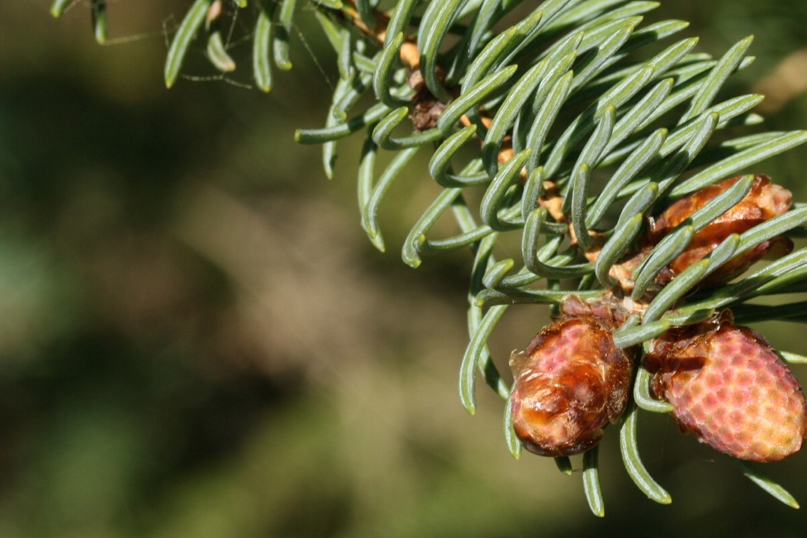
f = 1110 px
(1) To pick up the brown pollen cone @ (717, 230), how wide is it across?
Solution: 0.7 cm
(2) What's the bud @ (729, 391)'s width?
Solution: 0.8 cm
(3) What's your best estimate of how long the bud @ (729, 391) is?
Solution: 1.3 cm
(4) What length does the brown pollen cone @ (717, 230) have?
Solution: 1.4 cm
